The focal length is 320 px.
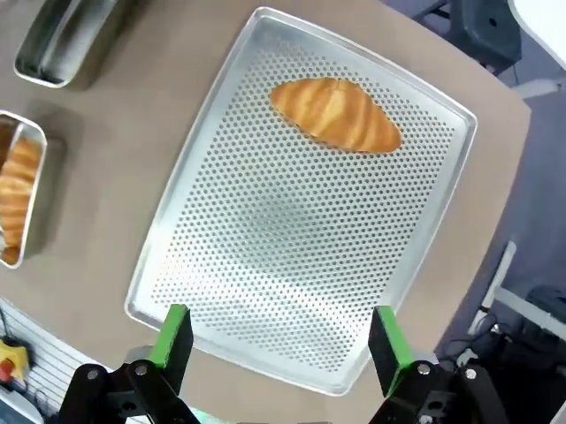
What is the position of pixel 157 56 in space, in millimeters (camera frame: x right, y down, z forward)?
(-151, -194, 329)

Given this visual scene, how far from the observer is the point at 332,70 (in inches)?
13.32

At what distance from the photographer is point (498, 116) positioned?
1.154 feet

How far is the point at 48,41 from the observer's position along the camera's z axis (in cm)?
30.5

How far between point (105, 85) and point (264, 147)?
8.57 inches

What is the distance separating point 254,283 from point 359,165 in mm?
181

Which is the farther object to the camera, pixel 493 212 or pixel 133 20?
pixel 493 212

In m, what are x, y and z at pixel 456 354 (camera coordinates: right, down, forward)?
(0.903, 0.714, 1.399)

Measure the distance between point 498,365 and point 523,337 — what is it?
0.679ft

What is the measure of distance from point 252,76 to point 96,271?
30.7 centimetres

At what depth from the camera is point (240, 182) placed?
35.1 cm

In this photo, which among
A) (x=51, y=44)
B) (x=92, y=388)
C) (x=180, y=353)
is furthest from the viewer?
(x=51, y=44)

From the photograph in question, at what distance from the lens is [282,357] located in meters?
0.379

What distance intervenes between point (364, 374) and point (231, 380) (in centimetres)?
17.9

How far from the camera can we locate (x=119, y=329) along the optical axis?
369 millimetres

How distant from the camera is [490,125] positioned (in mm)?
353

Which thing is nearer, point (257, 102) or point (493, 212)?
point (257, 102)

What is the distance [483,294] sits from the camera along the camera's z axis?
53.54 inches

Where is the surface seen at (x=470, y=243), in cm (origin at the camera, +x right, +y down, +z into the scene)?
(24.5, 3.3, 37.2)

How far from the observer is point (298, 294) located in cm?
36.9

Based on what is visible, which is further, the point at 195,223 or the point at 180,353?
the point at 195,223

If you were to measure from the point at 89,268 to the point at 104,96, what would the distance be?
21.9cm

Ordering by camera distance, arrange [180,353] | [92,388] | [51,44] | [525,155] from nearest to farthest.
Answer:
[92,388] < [180,353] < [51,44] < [525,155]
